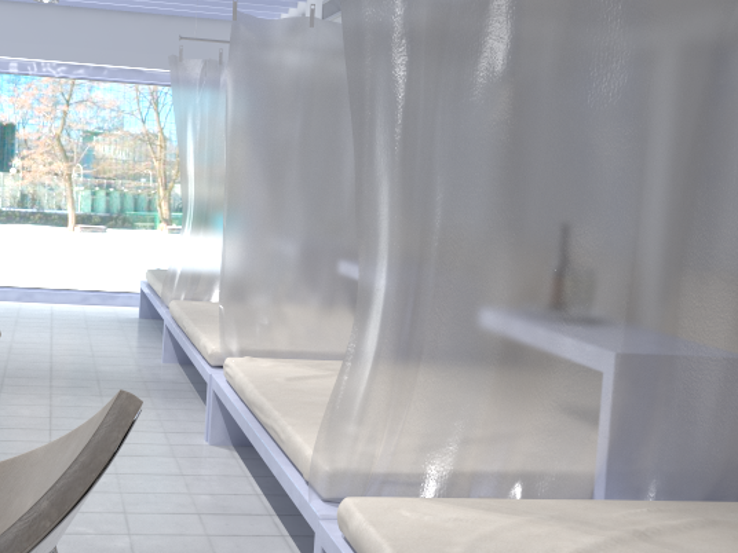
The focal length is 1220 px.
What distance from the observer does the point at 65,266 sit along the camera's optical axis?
11665mm

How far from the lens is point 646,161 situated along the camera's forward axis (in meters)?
3.22

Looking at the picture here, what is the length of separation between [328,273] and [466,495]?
2273mm

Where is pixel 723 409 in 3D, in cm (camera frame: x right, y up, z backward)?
(96, -36, -339)

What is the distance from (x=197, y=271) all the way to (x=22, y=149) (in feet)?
15.7

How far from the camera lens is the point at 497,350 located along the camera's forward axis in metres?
3.18

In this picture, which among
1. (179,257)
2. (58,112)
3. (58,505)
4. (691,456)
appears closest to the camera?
(58,505)

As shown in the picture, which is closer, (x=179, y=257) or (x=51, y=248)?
(x=179, y=257)

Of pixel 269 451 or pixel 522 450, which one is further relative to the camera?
pixel 269 451

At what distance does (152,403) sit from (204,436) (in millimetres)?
815

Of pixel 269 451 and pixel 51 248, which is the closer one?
pixel 269 451

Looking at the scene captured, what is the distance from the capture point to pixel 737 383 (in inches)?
133

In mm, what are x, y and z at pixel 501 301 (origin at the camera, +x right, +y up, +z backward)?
(340, -65, -3180)

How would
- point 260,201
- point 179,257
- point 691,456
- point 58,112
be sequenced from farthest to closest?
1. point 58,112
2. point 179,257
3. point 260,201
4. point 691,456

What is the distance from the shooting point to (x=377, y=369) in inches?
122

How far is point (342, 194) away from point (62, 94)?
6920 mm

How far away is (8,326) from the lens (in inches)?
333

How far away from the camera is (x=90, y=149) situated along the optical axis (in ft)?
38.2

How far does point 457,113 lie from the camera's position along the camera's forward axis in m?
3.14

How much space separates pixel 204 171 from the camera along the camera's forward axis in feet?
24.1

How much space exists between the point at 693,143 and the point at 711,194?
15cm

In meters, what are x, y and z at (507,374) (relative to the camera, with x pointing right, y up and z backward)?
(0.36, -0.25, -3.21)

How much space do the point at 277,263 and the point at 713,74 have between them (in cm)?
241
